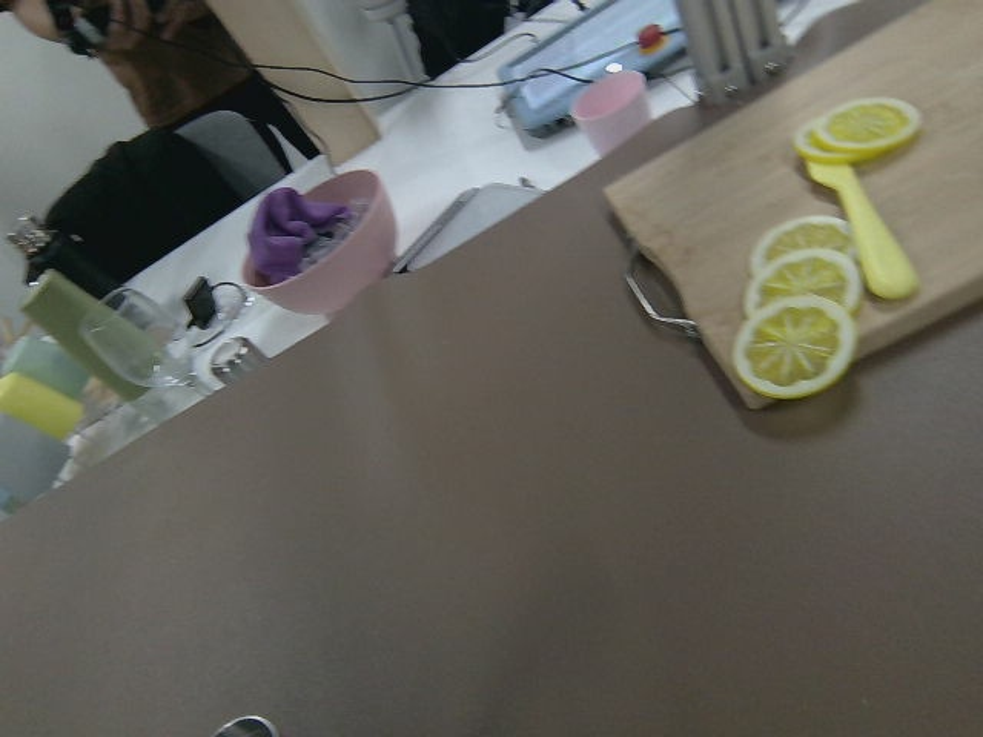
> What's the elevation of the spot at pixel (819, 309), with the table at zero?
0.024 m
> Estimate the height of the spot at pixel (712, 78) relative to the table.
0.022 m
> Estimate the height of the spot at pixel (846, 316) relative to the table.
0.024 m
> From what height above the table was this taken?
0.317 m
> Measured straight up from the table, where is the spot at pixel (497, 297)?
0.000 m
